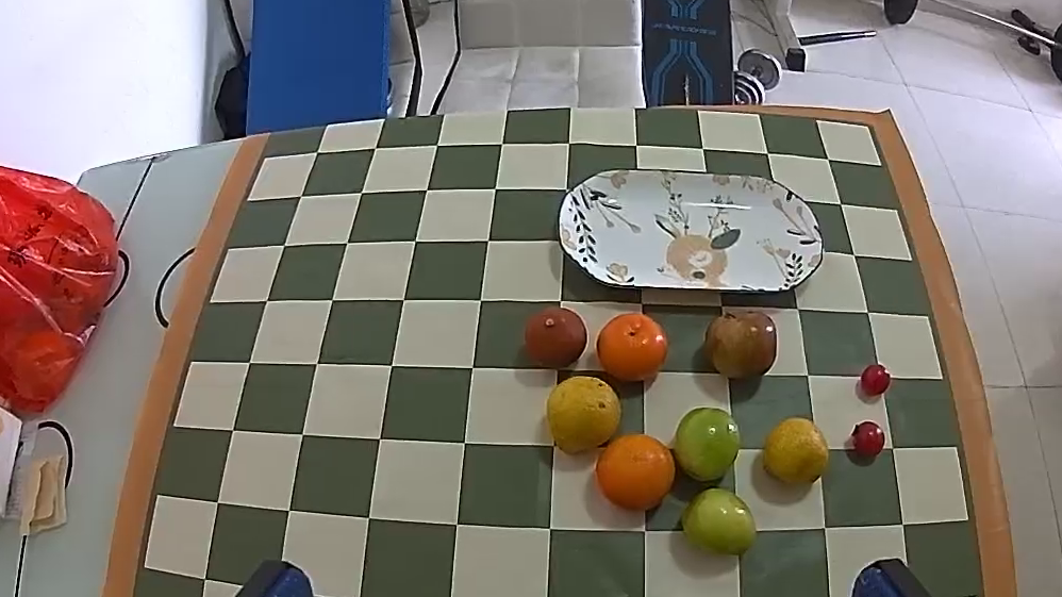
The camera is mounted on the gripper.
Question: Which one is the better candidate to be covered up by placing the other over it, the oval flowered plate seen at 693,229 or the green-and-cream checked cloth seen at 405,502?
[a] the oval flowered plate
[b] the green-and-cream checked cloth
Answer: a

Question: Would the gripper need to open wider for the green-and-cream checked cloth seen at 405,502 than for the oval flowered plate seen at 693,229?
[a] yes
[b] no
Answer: a

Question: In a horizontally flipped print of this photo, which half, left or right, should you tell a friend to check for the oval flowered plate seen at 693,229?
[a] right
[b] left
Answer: b

